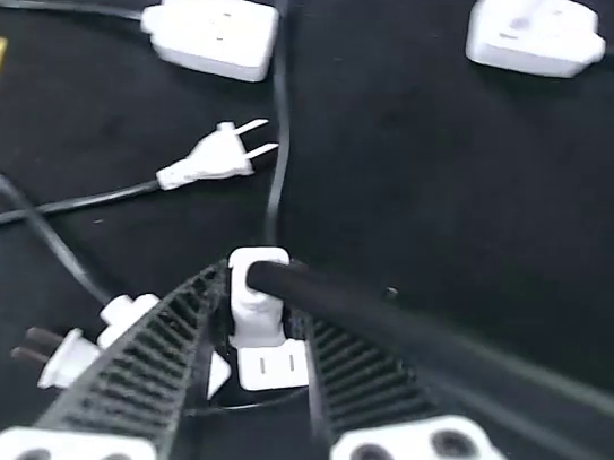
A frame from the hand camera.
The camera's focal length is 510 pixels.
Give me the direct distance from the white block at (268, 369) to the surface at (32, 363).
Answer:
9.9 cm
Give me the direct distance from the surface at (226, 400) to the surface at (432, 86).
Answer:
17.1 cm
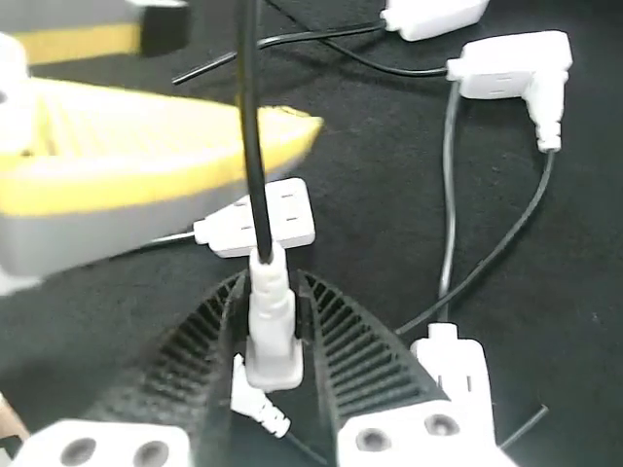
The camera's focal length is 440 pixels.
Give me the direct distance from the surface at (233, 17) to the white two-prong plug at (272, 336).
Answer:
22.1 cm
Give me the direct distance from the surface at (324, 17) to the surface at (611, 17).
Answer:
17.5 cm
